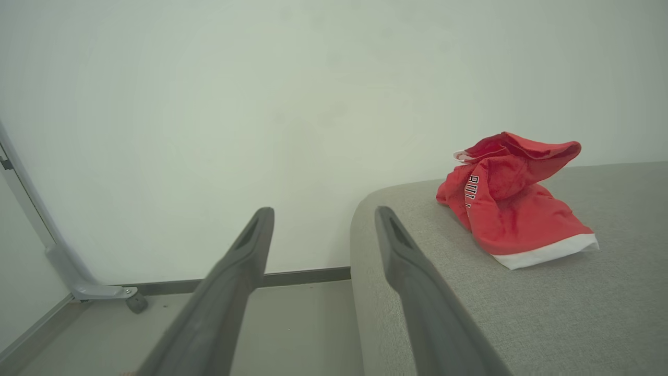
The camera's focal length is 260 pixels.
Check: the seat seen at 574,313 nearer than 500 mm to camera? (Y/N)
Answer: Y
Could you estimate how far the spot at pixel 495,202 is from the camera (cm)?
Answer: The camera is 31.8 cm from the spot at pixel 495,202.
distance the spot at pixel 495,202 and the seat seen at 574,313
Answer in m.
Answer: Estimated: 0.140 m.
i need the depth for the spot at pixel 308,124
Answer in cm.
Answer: 59.7 cm.
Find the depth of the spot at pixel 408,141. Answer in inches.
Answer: Looks like 24.3 in.
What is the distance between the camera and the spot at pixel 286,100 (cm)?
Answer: The camera is 57.3 cm from the spot at pixel 286,100.
